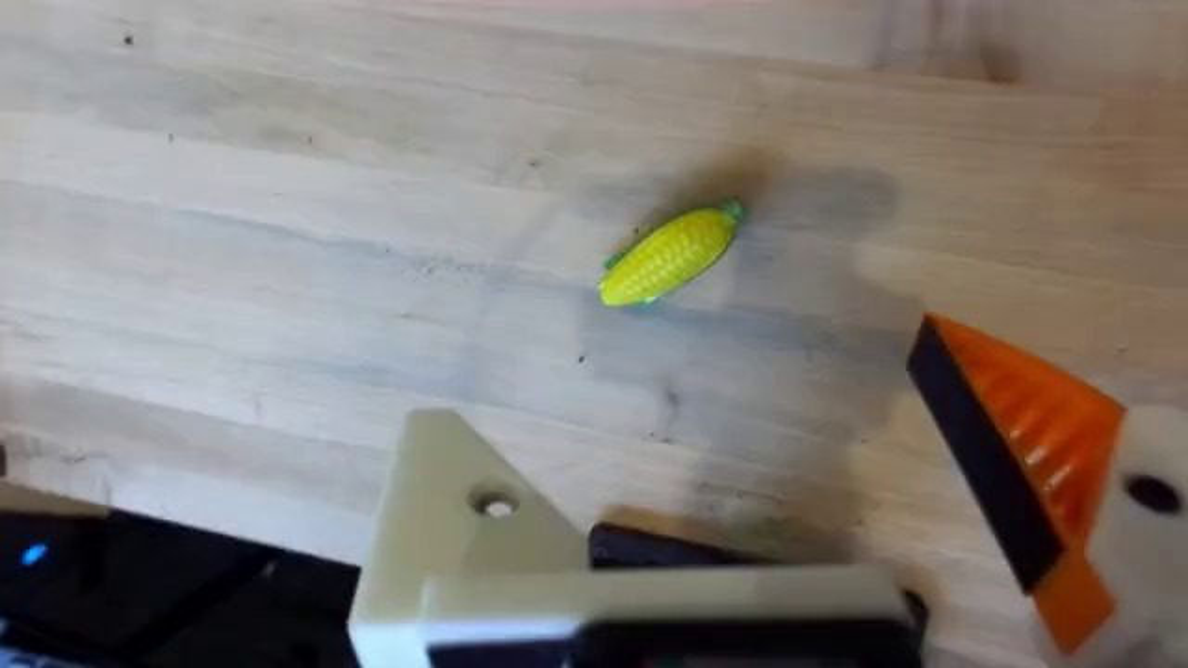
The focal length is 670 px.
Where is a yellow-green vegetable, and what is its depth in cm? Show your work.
Location: (674, 255)
Edge pixels: (598, 290), (745, 217)
Span in the image = √((745 - 598)² + (290 - 217)²) = 164 px
True span ≈ 9.3 cm
Distance from the camera = focal length · true span / span in the image = 670 · 9.3 / 164 = 38.0 cm
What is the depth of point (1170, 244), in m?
0.354
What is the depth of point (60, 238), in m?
0.461
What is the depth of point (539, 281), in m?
0.410
